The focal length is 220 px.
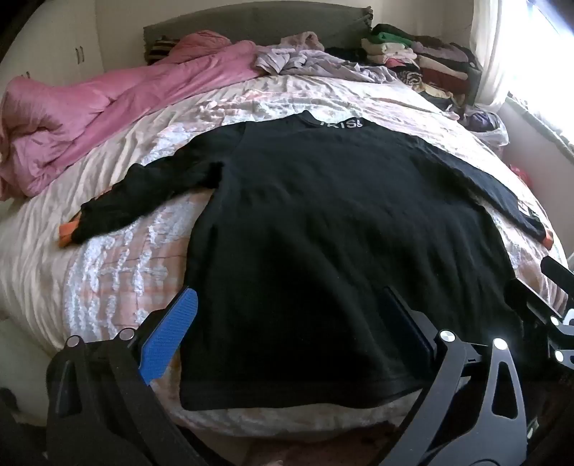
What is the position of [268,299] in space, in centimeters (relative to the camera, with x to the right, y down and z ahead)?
(-1.5, 6.0, 18.2)

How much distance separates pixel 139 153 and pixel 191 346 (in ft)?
1.388

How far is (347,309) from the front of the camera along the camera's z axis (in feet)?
0.549

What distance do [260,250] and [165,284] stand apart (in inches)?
4.14

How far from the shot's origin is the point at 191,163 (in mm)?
302

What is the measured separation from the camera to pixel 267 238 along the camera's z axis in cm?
21.5

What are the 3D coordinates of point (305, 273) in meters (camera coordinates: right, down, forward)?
(0.017, 0.040, 0.191)

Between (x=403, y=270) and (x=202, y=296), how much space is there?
19.5cm

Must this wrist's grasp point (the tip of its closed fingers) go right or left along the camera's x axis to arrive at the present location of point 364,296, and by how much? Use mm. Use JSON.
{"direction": "right", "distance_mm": 70}

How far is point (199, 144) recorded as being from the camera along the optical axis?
0.328 m

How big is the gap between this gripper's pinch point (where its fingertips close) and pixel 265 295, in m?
0.061

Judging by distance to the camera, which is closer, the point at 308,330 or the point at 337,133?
the point at 308,330

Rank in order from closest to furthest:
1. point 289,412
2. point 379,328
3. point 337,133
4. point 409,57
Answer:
point 289,412, point 379,328, point 337,133, point 409,57

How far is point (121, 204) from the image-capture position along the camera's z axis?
25.3 cm

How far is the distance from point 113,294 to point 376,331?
267 mm

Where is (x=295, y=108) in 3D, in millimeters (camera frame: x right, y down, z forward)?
(22, -299, 495)

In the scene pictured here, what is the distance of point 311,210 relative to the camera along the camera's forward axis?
0.239 metres

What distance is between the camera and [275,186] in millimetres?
271

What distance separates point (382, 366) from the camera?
13.8 cm

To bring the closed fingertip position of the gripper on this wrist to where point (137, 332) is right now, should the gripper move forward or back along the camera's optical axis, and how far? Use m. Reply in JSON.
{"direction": "back", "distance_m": 0.067}

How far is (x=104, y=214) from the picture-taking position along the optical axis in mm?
240

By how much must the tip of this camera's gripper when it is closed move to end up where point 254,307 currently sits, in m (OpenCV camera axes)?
(-0.027, 0.033, 0.048)

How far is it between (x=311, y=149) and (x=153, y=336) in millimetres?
329

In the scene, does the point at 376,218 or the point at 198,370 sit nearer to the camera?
the point at 198,370

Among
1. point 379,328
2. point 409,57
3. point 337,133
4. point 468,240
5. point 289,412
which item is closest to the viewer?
point 289,412

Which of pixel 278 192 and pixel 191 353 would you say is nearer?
pixel 191 353

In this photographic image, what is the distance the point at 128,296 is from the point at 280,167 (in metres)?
0.252
